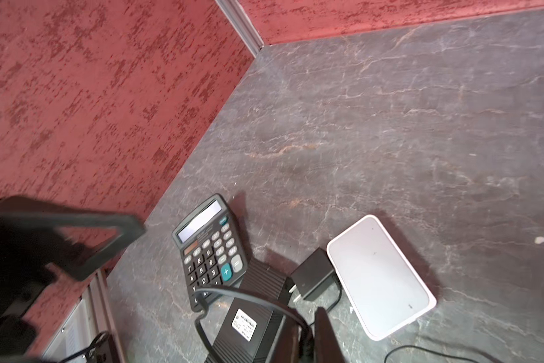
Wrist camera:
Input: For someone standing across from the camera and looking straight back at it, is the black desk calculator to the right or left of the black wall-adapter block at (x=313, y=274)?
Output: Right.
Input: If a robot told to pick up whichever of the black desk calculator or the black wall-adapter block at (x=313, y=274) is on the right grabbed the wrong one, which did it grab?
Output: The black desk calculator.
